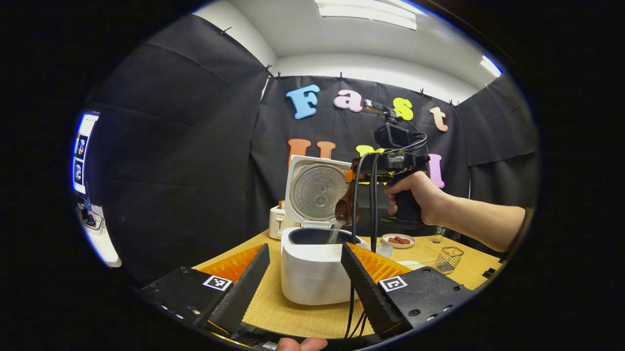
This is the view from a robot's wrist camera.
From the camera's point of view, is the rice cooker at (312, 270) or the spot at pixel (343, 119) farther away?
I think the spot at pixel (343, 119).
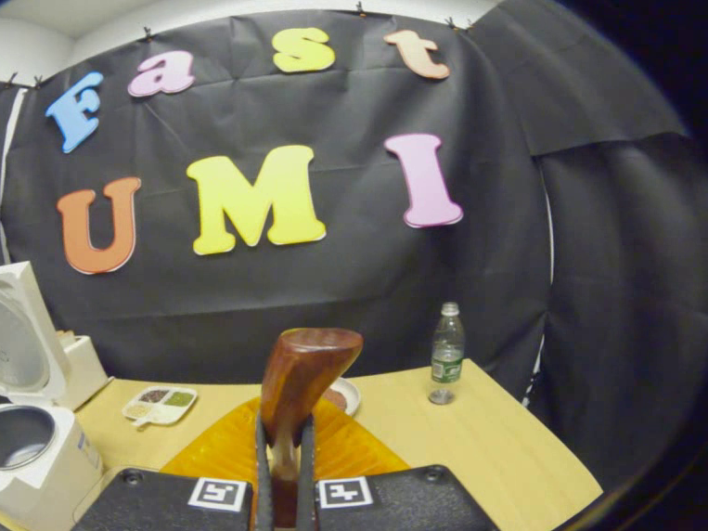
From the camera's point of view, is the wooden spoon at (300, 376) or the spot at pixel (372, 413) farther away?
I think the spot at pixel (372, 413).
